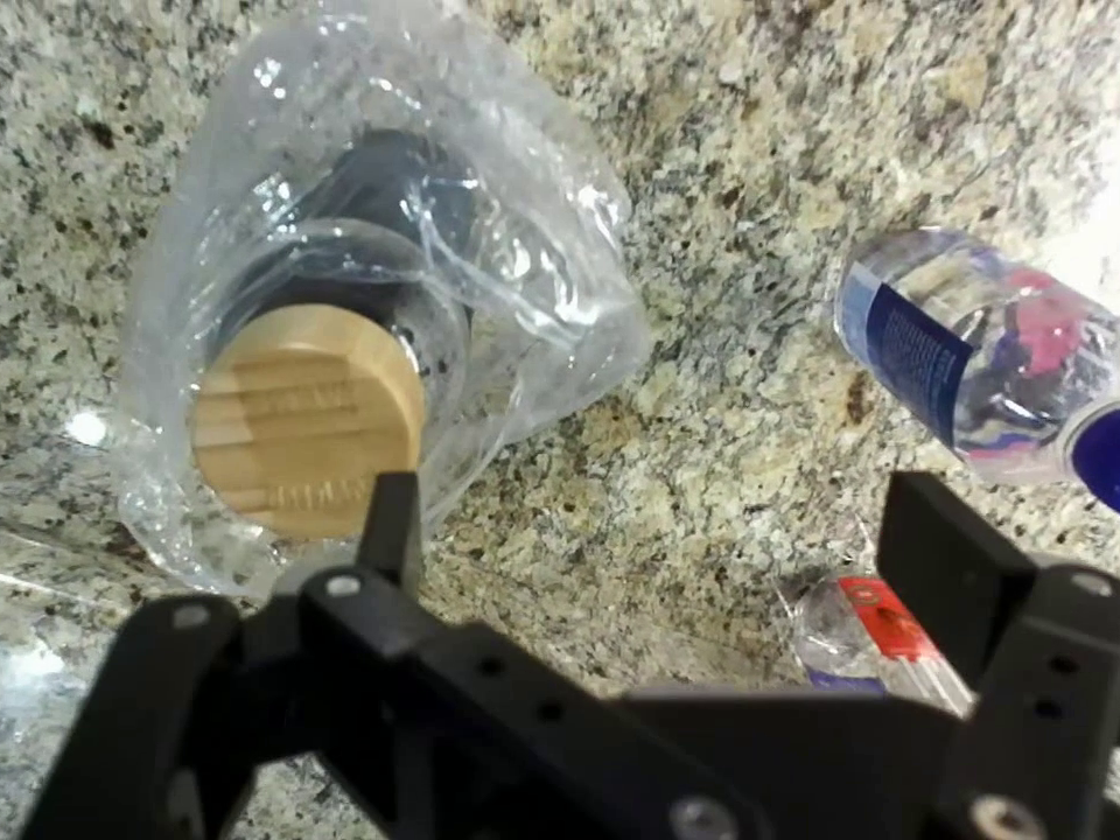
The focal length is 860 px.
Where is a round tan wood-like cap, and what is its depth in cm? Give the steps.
Location: (307, 421)
Edges: (232, 507), (387, 333)
Size in the image = √((387 - 232)² + (507 - 333)²) = 233 px
Real size ≈ 5.2 cm
Depth = focal length · real size / size in the image = 860 · 5.2 / 233 = 19.2 cm
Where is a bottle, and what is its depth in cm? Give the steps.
Location: (1012, 363)
Edges: (978, 473), (1070, 290)
Size in the image = √((1070 - 978)² + (473 - 290)²) = 205 px
Real size ≈ 7.2 cm
Depth = focal length · real size / size in the image = 860 · 7.2 / 205 = 30.2 cm
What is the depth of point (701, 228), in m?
0.392
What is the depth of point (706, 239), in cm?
39.5
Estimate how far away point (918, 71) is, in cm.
36.5
